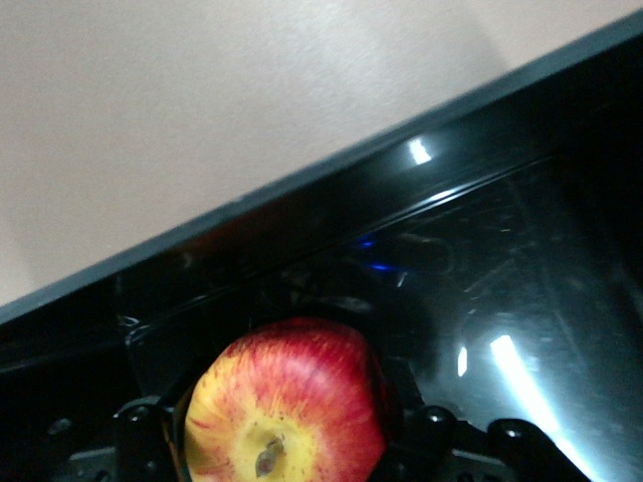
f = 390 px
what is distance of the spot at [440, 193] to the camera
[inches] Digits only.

6.5

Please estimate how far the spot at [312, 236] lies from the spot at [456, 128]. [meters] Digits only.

0.081

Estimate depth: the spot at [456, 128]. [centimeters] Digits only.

7.8

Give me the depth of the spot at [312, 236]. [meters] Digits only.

0.150

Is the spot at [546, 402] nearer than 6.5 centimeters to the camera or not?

No.

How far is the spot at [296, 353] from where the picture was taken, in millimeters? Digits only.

122

